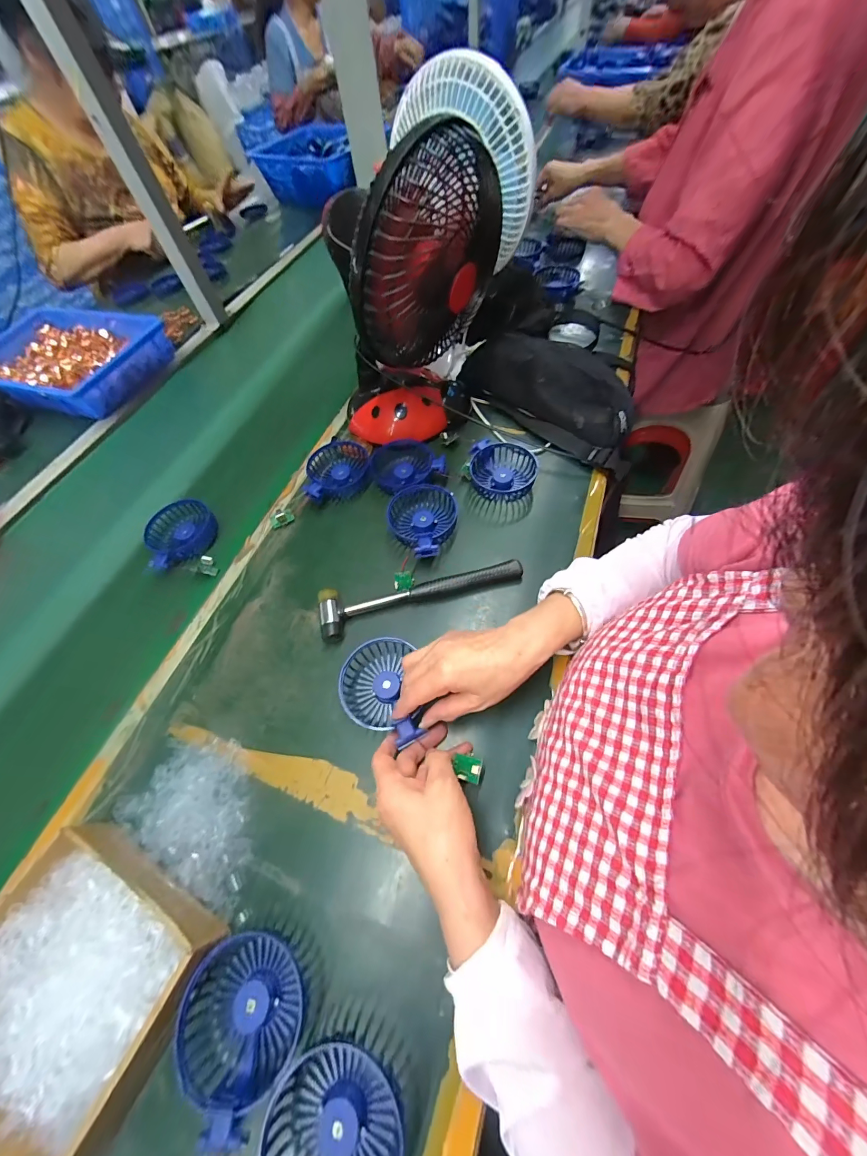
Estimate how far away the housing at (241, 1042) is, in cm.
29.2
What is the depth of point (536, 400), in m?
0.542
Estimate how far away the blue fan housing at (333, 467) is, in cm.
55.7
